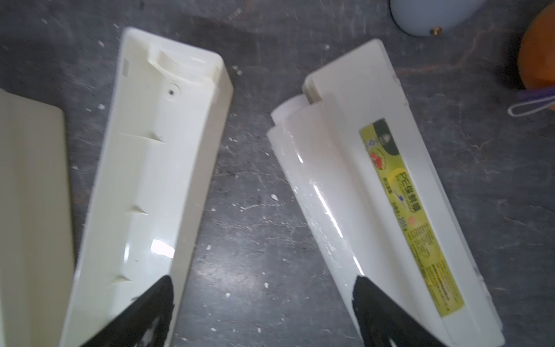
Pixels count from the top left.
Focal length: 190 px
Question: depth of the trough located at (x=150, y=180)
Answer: Maybe 0.24 metres.

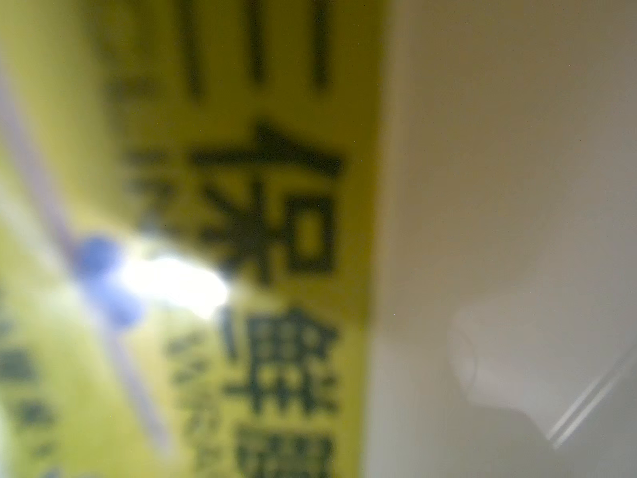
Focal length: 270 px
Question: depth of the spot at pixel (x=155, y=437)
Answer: Maybe 0.05 metres.

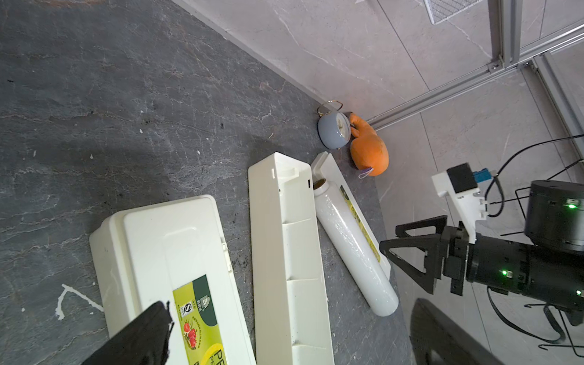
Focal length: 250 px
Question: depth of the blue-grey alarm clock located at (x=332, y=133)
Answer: Maybe 0.59 metres.

